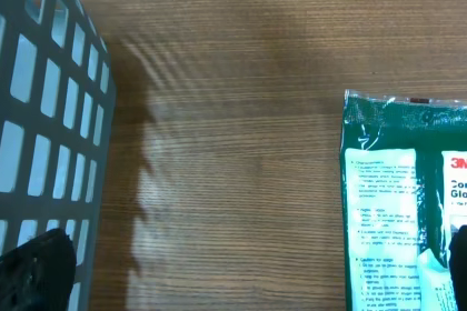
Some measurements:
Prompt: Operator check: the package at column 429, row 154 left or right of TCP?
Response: right

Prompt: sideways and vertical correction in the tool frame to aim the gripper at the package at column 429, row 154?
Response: 0.123 m to the right; 0.068 m down

